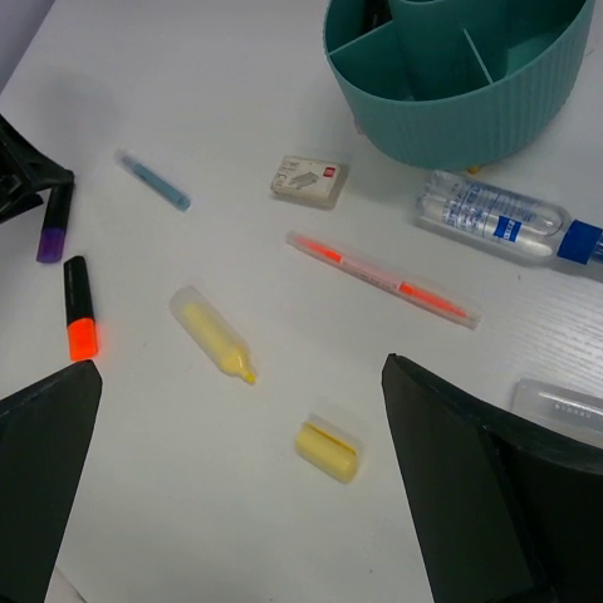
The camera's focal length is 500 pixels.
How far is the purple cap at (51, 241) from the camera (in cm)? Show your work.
Physical size ≈ 3.6 cm
Endpoints: (48, 263), (54, 229)
Size in the image = √((54 - 48)² + (263 - 229)²) = 35 px
Depth = focal length × physical size / size in the image = 500 × 3.6 / 35 = 51.4 cm
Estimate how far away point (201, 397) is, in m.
0.38
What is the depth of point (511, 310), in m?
0.30
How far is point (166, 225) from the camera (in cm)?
45.2
